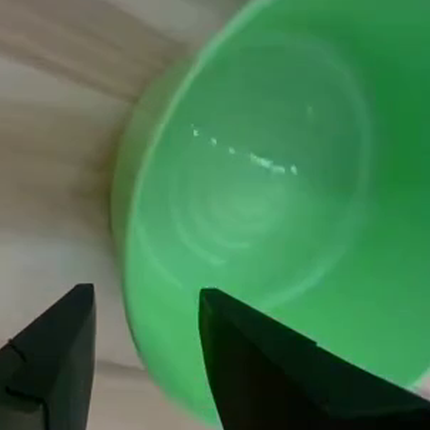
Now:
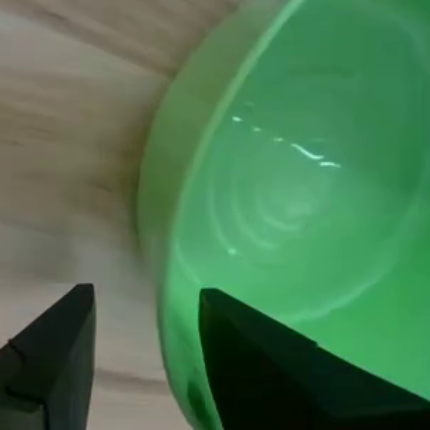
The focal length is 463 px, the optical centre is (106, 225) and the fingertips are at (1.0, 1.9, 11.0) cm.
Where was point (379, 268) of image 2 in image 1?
[324, 263]
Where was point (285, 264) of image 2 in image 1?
[243, 260]
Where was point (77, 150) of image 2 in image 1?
[58, 166]
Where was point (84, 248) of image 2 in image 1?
[68, 249]
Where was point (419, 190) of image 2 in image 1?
[356, 193]
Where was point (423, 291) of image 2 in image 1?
[364, 279]
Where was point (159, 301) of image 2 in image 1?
[124, 293]
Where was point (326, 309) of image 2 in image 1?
[282, 299]
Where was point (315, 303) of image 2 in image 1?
[272, 294]
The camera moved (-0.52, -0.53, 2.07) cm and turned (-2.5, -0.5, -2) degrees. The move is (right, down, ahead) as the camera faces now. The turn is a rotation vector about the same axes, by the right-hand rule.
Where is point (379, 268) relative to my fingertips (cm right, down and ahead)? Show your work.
In image 1: (324, 263)
Lens distortion: small
Without the rotation = (324, 263) rotated by (2.5, 0.5, 2) degrees = (327, 250)
Shift in x = 327 - 379 = -52 px
Pixels from centre = 327 - 106 = 221 px
Depth = (focal length × move right - pixels from centre × move ahead) / shift = (463 × (-0.52) - 221 × 2.07) / (-52) = (-240.76 - 457.47) / (-52) = -698.23 / (-52) = 13.4 cm
Right of the camera = (x - centre x) × depth / focal length = (379 - 106) × 13.4 / 463 = 7.9 cm
Down from the camera = (y - centre y) × depth / focal length = (268 - 225) × 13.4 / 463 = 1.2 cm
Offset = (right, down, depth) - fingertips = (7.9, 1.2, 13.4) - (1.0, 1.9, 11.0) = (6.9, -0.7, 2.4) cm
If I closed now, would that point be between the fingertips? no
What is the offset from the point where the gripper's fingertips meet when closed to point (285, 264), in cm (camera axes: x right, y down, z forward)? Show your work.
In image 1: (243, 260)
Lens distortion: small
Without the rotation = (243, 260) rotated by (2.5, 0.5, 2) degrees = (246, 245)
Shift in x = 246 - 285 = -39 px
Pixels from centre = 246 - 106 = 140 px
Depth = (focal length × move right - pixels from centre × move ahead) / shift = (463 × (-0.52) - 140 × 2.07) / (-39) = (-240.76 - 289.8) / (-39) = -530.56 / (-39) = 13.6 cm
Right of the camera = (x - centre x) × depth / focal length = (285 - 106) × 13.6 / 463 = 5.3 cm
Down from the camera = (y - centre y) × depth / focal length = (264 - 225) × 13.6 / 463 = 1.1 cm
Offset = (right, down, depth) - fingertips = (5.3, 1.1, 13.6) - (1.0, 1.9, 11.0) = (4.3, -0.8, 2.6) cm
If I closed now, would that point be between the fingertips? no
